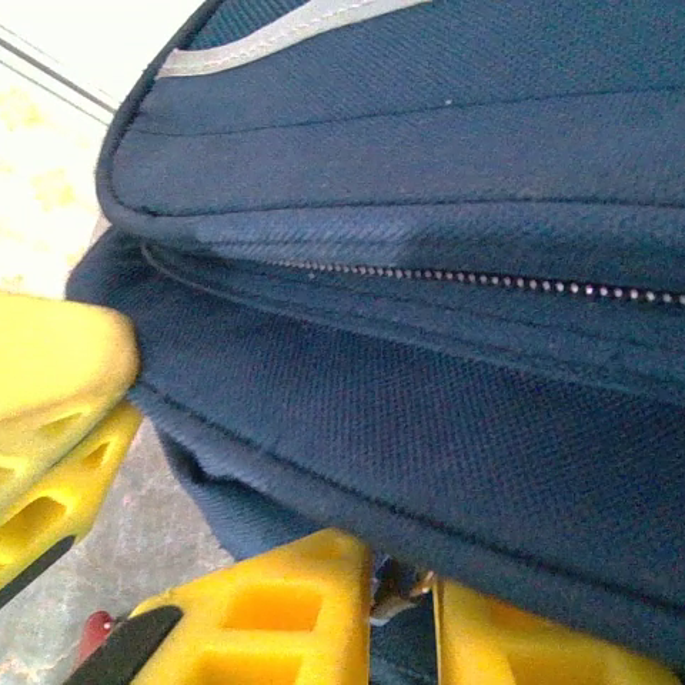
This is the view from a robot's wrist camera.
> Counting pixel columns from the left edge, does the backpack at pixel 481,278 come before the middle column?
no
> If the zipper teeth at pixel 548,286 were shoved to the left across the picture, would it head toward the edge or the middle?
the middle
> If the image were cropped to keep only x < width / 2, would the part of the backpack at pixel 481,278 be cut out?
yes
